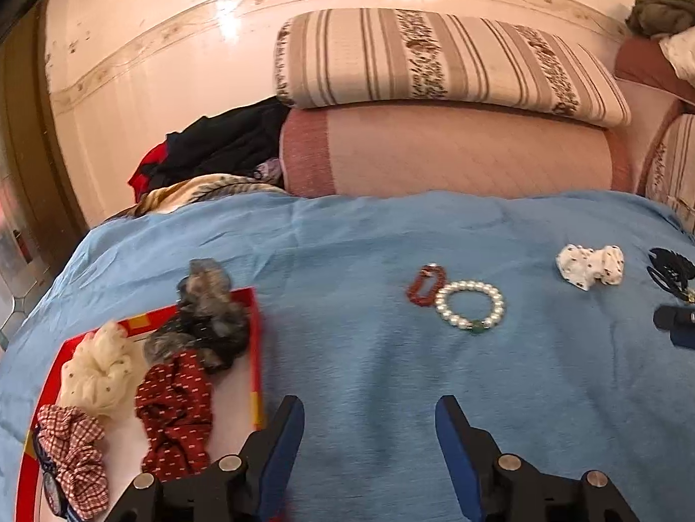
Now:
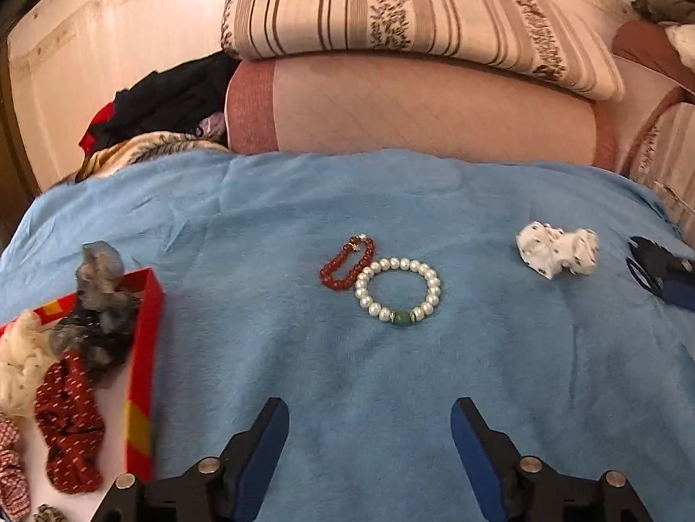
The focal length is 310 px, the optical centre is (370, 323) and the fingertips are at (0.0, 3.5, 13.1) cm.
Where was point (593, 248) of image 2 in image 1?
[619, 261]
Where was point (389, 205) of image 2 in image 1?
[449, 239]
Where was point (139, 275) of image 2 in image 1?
[242, 293]
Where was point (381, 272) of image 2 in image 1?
[454, 292]
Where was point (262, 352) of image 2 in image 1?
[371, 354]
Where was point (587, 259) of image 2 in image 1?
[615, 270]
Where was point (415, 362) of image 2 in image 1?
[491, 360]
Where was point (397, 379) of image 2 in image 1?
[480, 373]
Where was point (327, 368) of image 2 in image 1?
[425, 366]
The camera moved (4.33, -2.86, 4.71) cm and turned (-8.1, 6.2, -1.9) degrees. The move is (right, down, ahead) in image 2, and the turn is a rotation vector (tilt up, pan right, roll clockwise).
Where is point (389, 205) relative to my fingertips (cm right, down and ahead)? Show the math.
Match in image 1: (449, 239)
Lens distortion: too large to triangulate
Depth by eye ≈ 31.5 cm
Right of the camera ≈ 2.0 cm
Down from the camera ≈ -12.7 cm
From the fingertips = (right, down, depth) - fingertips = (2.0, -12.7, 31.5) - (0.0, 3.5, 13.1) = (2.0, -16.2, 18.4) cm
If I closed now, would that point be between the fingertips? no
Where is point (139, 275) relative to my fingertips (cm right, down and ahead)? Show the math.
Match in image 1: (242, 293)
Lens distortion: too large to triangulate
Depth by eye ≈ 20.0 cm
Right of the camera ≈ -19.0 cm
Down from the camera ≈ -3.9 cm
From the fingertips = (right, down, depth) - fingertips = (-19.0, -3.9, 20.0) - (0.0, 3.5, 13.1) = (-19.0, -7.4, 6.9) cm
If I closed now, would that point be between the fingertips? no
